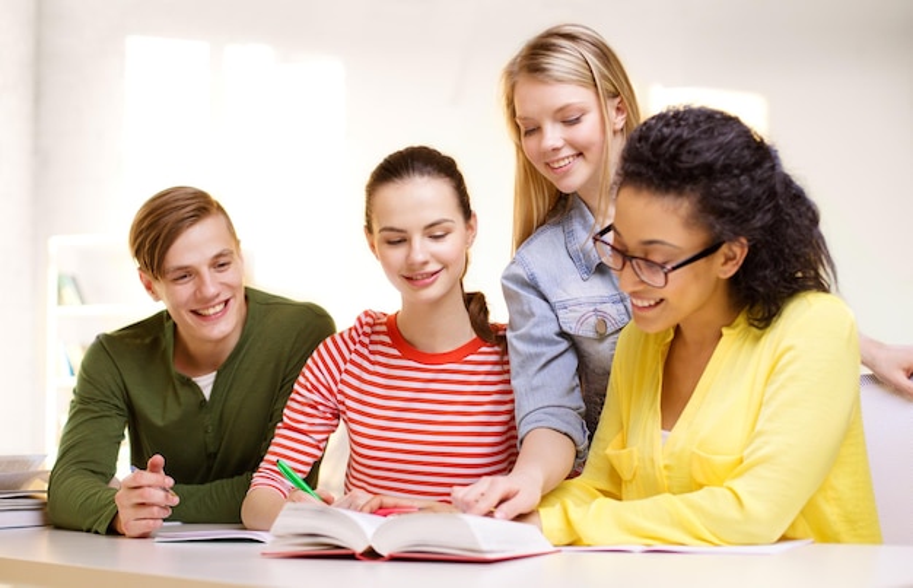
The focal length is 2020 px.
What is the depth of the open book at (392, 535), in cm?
220.4
